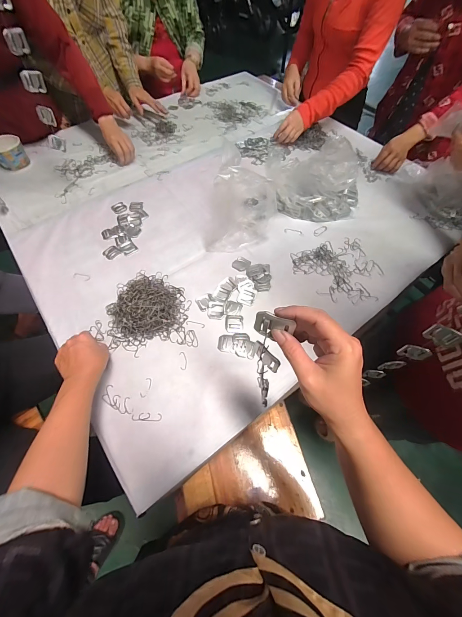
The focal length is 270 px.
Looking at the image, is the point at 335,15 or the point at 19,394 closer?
the point at 19,394

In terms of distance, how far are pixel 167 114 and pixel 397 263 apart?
1041 millimetres

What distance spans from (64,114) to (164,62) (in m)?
0.496

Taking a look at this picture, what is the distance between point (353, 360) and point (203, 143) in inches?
41.55

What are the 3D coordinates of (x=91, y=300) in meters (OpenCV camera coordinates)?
(-0.331, -0.019, 0.652)

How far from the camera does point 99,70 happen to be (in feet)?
3.571

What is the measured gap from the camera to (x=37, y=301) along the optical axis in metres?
0.658

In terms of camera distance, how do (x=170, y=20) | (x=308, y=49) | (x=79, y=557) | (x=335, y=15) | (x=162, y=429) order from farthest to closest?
(x=170, y=20), (x=308, y=49), (x=335, y=15), (x=162, y=429), (x=79, y=557)

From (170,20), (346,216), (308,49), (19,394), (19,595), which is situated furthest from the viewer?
(170,20)

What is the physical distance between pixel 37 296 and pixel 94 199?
0.377 m

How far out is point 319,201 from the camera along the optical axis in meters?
0.786

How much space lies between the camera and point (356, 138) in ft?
3.336

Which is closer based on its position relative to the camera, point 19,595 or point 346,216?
point 19,595

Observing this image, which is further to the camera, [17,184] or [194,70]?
[194,70]

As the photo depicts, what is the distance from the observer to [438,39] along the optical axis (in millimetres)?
802

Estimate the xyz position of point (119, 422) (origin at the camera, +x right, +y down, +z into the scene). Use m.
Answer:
(-0.207, 0.212, 0.517)

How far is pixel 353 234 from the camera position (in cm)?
77.2

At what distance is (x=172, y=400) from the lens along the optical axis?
537 mm

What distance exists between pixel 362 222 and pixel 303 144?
1.405 ft

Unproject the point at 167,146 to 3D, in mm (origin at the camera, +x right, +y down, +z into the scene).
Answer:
(-239, -610, 1018)

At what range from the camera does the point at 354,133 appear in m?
1.027

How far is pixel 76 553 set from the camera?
27.9 cm

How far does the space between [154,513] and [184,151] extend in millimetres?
1438
